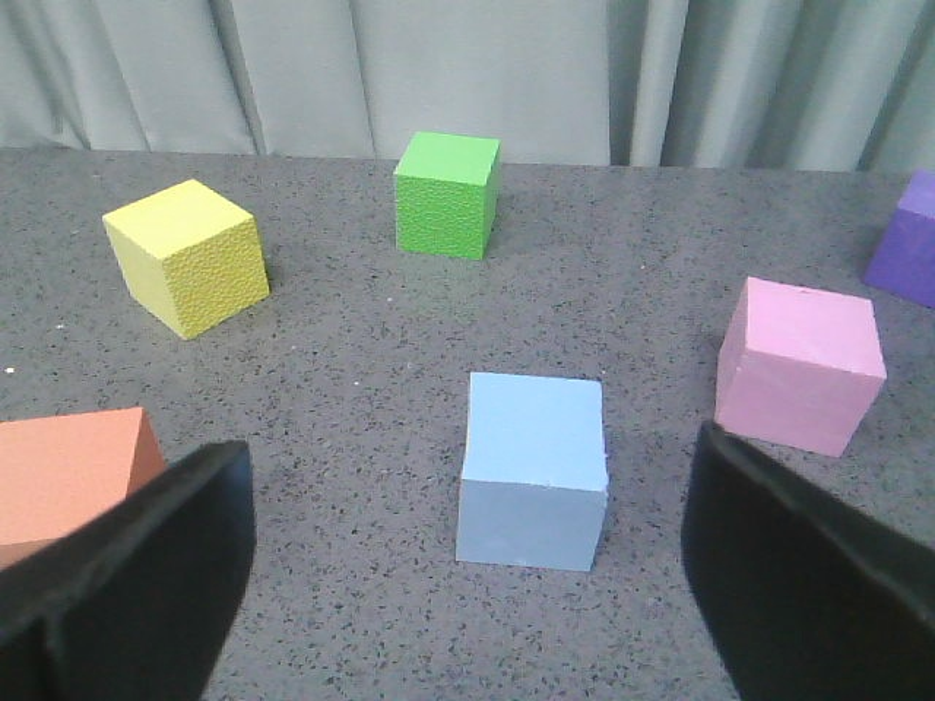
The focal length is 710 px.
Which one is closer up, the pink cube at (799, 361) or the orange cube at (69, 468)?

The orange cube.

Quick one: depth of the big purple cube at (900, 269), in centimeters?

Around 46.2 cm.

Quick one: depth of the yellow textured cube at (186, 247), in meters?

Around 0.394 m.

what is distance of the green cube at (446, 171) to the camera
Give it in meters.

Around 0.464 m.

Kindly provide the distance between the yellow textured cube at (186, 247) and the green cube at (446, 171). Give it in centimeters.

Around 16.6 cm.

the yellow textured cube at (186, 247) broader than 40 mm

Yes.

